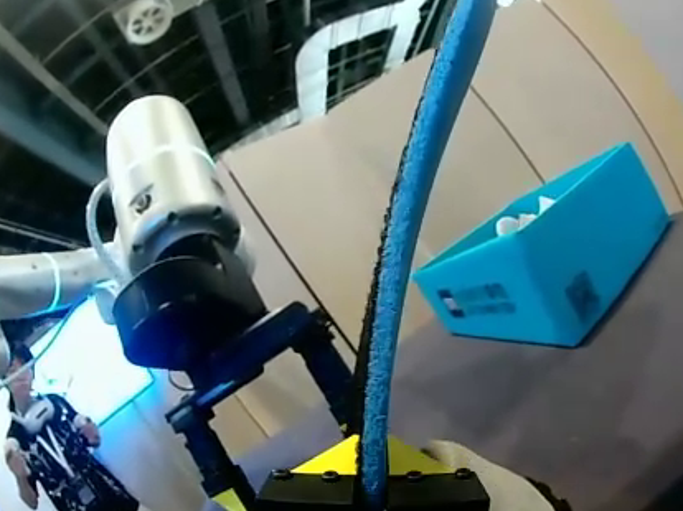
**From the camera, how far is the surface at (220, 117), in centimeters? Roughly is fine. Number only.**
575

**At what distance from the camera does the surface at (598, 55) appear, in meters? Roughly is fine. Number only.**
1.42

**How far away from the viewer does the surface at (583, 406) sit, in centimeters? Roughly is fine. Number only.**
21

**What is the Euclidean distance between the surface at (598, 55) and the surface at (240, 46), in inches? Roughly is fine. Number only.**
194

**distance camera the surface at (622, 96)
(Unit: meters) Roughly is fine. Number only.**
1.42

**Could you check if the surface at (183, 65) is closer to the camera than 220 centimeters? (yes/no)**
no

